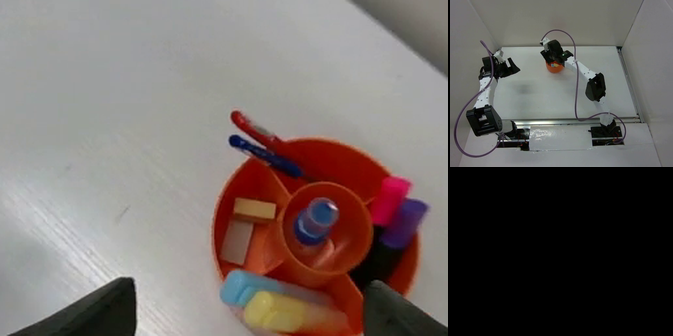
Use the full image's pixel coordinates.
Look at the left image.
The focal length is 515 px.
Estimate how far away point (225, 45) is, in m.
0.50
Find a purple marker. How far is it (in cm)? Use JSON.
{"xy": [408, 220], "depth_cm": 35.8}
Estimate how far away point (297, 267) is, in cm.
34.1
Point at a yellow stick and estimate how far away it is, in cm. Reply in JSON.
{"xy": [276, 311], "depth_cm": 32.0}
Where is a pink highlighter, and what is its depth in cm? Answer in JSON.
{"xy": [391, 196], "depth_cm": 36.4}
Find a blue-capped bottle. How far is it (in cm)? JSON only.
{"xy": [316, 219], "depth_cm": 30.2}
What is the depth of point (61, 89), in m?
0.47
